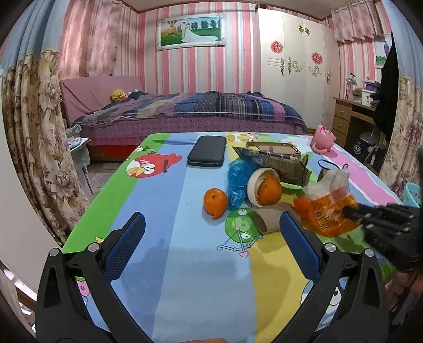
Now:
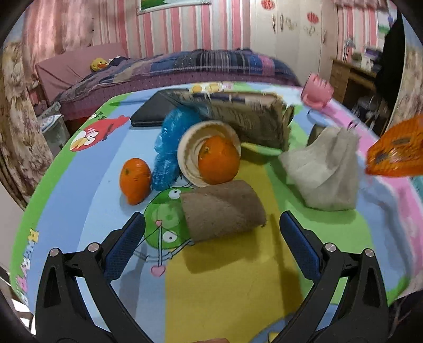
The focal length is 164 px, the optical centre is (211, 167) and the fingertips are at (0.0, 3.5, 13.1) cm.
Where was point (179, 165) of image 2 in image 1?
[247, 194]
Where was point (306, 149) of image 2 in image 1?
[317, 183]
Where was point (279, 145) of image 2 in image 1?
[301, 182]
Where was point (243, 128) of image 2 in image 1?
[282, 172]
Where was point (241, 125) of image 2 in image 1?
[281, 170]
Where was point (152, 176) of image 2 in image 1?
[230, 200]
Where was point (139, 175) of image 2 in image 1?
[223, 199]
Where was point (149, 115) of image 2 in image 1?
[203, 157]
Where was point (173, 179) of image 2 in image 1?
[240, 203]
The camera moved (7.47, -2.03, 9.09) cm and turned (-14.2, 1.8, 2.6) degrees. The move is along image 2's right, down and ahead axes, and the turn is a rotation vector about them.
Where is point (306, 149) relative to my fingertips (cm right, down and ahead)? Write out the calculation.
In image 1: (317, 183)
Lens distortion: too large to triangulate
Estimated depth ≈ 14.0 cm
Right of the camera ≈ 9.3 cm
Down from the camera ≈ -1.8 cm
From the fingertips = (right, down, depth) - fingertips = (9.3, -1.8, 14.0) - (0.0, 3.5, 13.1) = (9.3, -5.3, 0.9) cm
Between the fingers? no
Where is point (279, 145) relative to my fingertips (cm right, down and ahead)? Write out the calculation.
In image 1: (301, 182)
Lens distortion: too large to triangulate
Estimated depth ≈ 15.3 cm
Right of the camera ≈ 6.9 cm
Down from the camera ≈ -2.3 cm
From the fingertips = (right, down, depth) - fingertips = (6.9, -2.3, 15.3) - (0.0, 3.5, 13.1) = (6.9, -5.8, 2.2) cm
Between the fingers? no
